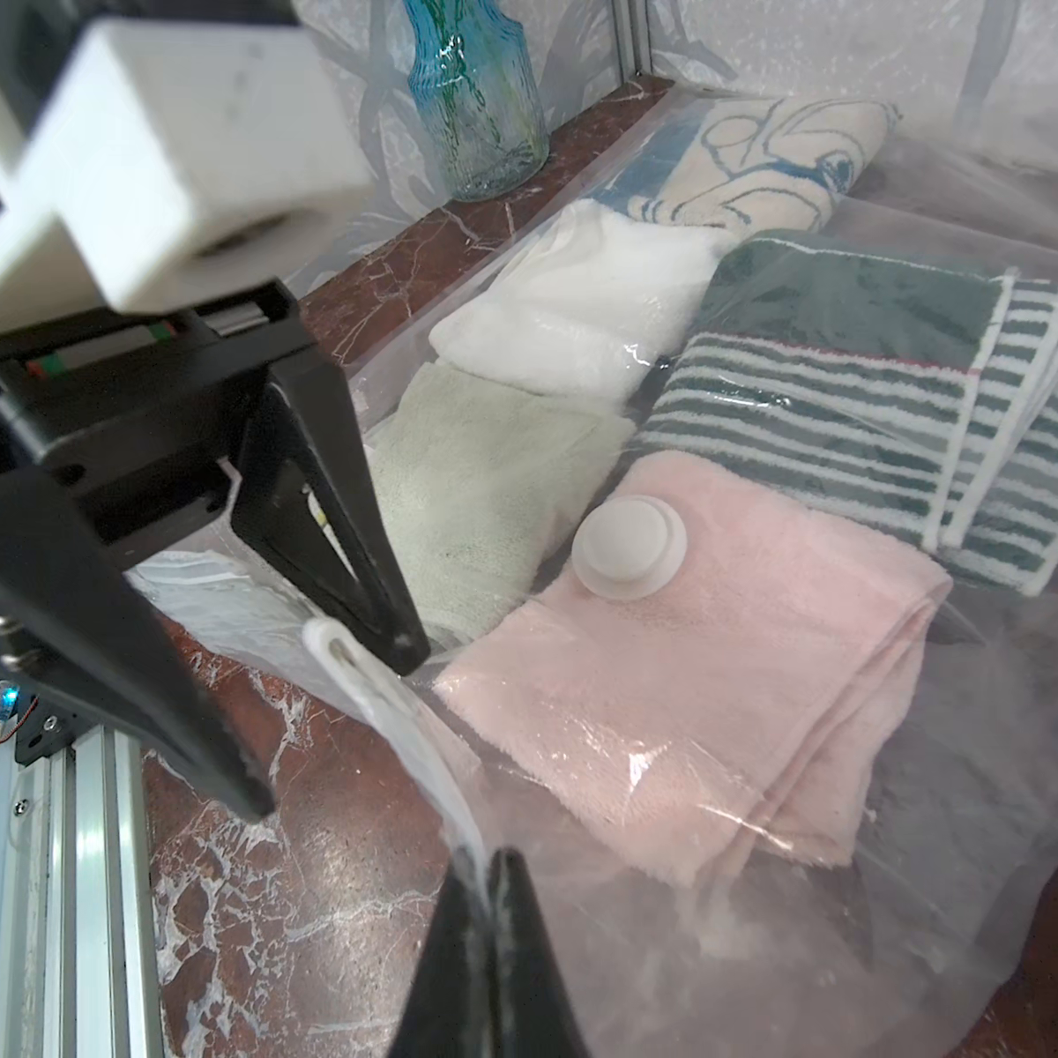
[request] Is the white round valve under 0.02 m wide? Return a boolean.
[reply] false
[request] right or left: to end up in the horizontal centre of the frame, which way does the pink folded towel at (710, 678) move?
[reply] left
